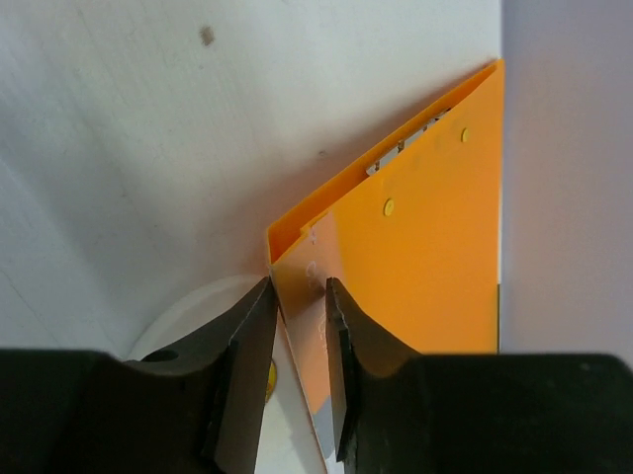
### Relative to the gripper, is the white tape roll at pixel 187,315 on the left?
Yes.

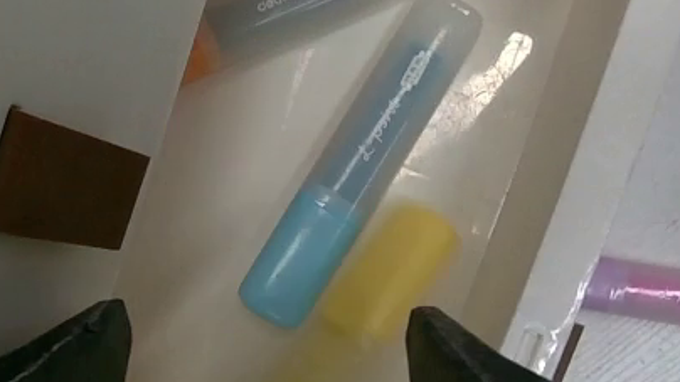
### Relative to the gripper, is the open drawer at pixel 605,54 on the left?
No.

